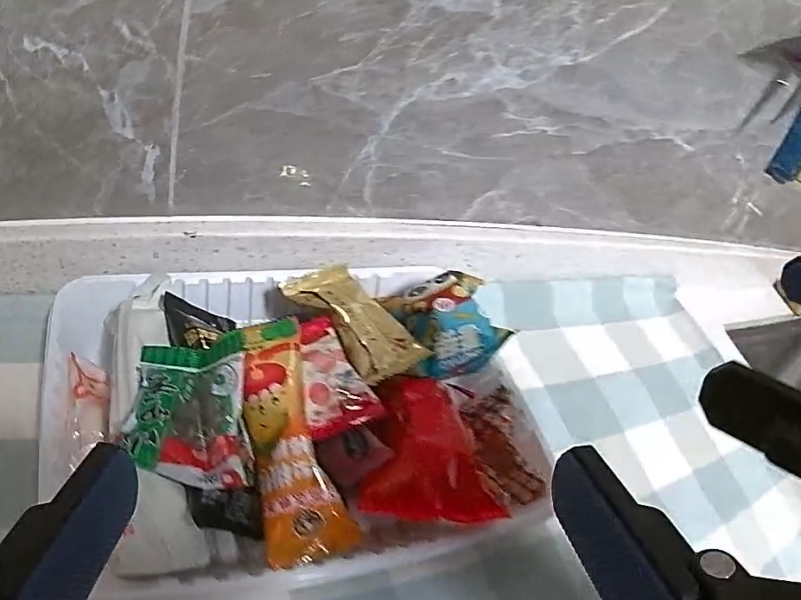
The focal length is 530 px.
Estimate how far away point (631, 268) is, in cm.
47.1
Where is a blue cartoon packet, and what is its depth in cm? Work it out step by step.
Location: (438, 312)
Opposite edges: (429, 281), (473, 372)
Size in pixels = sqrt((473 - 429)^2 + (372 - 281)^2) = 101 px
True size ≈ 6.4 cm
Depth = focal length * true size / size in pixels = 530 * 6.4 / 101 = 33.6 cm
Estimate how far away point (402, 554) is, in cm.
22.9
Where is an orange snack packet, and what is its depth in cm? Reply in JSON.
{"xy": [308, 526], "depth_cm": 22.1}
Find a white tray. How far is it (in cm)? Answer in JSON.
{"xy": [246, 296], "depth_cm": 34.0}
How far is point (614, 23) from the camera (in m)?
0.29
